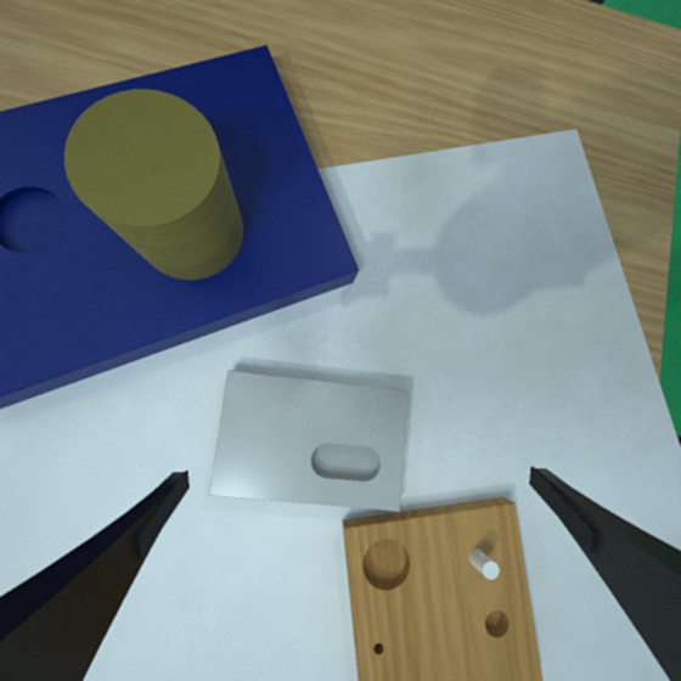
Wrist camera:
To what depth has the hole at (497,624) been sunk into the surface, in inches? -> 0.3 inches
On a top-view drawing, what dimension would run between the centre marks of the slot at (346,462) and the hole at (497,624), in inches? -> 4.4 inches
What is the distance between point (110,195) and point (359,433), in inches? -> 6.0 inches
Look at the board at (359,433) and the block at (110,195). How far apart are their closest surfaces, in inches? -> 0.9 inches
